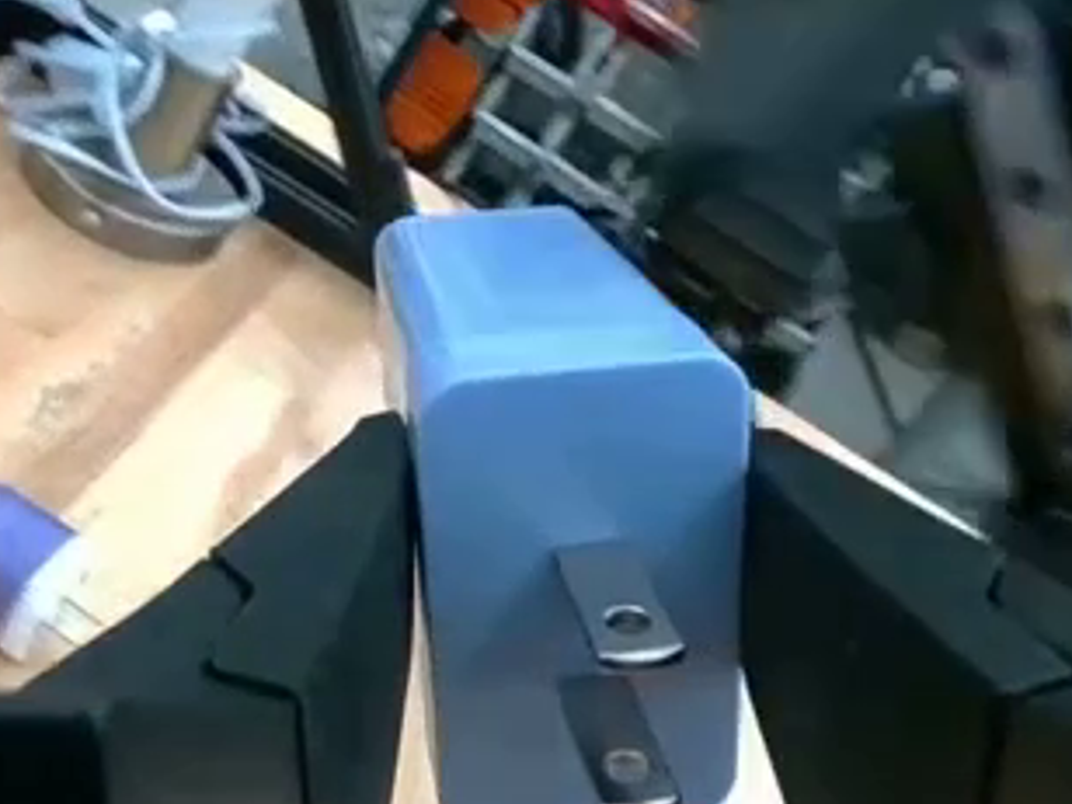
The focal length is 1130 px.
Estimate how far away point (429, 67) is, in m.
2.52
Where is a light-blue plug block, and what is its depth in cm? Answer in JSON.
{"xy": [569, 391], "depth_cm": 8.9}
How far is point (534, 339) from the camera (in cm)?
9.6
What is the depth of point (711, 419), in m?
0.09
